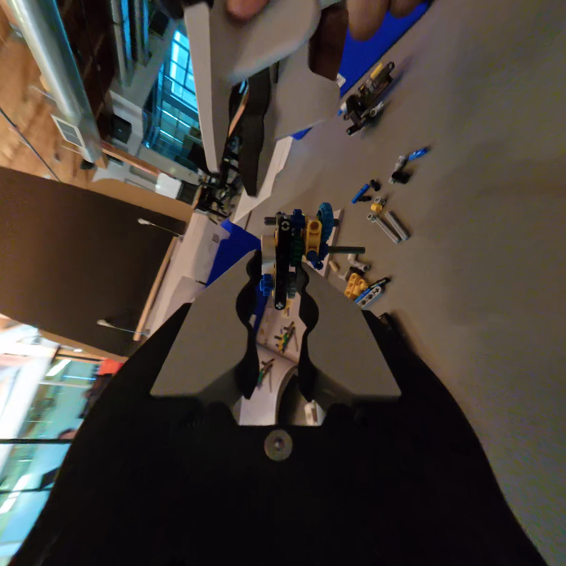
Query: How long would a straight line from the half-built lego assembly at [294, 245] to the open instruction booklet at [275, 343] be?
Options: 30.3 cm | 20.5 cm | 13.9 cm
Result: 20.5 cm
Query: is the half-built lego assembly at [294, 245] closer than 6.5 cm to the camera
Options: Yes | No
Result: No
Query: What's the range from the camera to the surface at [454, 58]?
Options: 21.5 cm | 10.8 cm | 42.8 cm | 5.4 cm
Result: 21.5 cm
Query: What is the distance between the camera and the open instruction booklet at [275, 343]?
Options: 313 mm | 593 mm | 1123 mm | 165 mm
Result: 313 mm
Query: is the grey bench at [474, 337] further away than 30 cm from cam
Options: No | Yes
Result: No
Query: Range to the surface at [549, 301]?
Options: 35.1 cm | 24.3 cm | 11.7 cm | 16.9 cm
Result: 11.7 cm
